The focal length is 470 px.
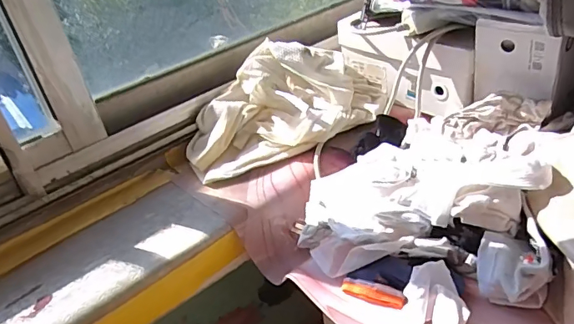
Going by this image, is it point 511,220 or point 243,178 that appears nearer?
point 511,220

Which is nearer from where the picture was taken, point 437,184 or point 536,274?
point 536,274

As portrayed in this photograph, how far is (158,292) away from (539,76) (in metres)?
0.535

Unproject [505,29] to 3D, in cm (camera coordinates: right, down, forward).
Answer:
(27.5, -16.7, 59.0)

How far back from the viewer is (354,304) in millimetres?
495

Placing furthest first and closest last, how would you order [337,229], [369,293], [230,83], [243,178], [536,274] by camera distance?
[230,83] → [243,178] → [337,229] → [369,293] → [536,274]

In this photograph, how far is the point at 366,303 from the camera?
491mm

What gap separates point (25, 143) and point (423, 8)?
56.1 cm

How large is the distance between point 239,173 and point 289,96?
139 millimetres

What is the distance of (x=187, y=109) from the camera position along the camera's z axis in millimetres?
718

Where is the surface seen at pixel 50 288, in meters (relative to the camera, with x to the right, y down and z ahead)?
(-0.276, 0.147, 0.545)

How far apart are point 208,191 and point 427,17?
39.3cm

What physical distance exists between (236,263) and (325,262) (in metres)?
0.145

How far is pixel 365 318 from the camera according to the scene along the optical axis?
479 mm

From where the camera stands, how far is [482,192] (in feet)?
1.535

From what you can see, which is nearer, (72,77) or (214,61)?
(72,77)

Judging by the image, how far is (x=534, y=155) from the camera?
49.7 centimetres

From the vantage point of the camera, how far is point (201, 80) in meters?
0.772

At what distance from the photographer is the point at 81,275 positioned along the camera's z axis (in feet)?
1.841

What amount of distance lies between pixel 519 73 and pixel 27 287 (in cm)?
66.1

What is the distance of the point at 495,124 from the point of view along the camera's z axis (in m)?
0.591

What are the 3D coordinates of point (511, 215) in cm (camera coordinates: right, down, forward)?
(22.4, 5.3, 46.4)

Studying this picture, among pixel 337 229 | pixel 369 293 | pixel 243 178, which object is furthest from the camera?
pixel 243 178
